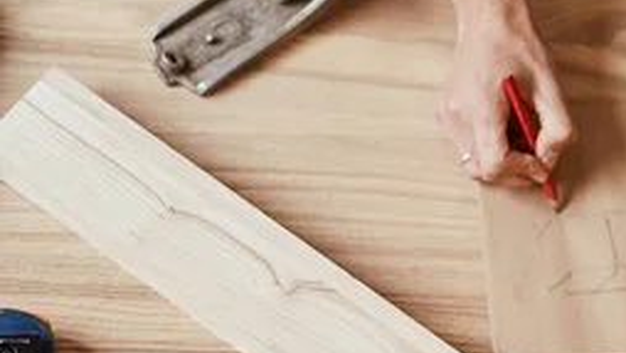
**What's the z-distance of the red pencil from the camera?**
1.44m

